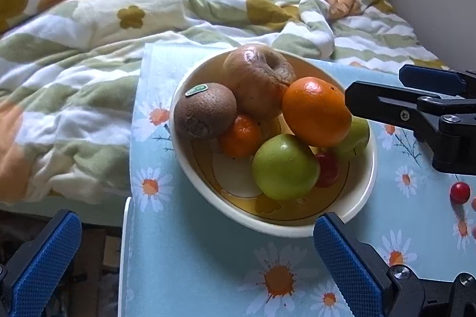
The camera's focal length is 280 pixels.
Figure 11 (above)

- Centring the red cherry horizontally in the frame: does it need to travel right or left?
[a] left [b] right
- a
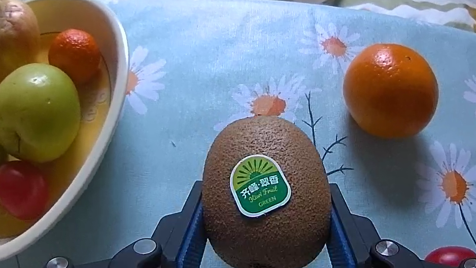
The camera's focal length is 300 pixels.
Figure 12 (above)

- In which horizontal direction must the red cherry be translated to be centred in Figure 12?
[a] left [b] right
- b
